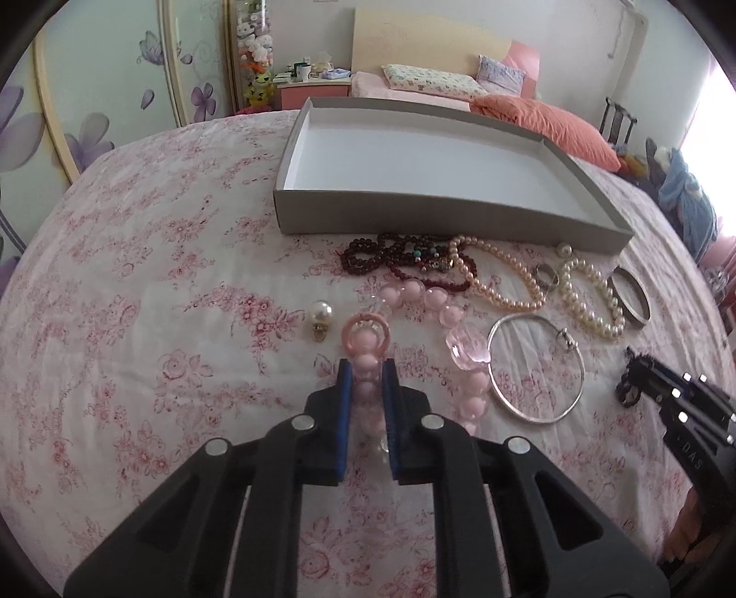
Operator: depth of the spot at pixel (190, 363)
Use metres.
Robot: 0.122
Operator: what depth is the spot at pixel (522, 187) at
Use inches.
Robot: 9.6
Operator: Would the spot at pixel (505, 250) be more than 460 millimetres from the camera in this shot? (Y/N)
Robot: N
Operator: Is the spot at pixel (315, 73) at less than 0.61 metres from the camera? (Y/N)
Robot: N
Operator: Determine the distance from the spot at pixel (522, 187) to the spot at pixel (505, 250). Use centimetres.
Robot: 11.7
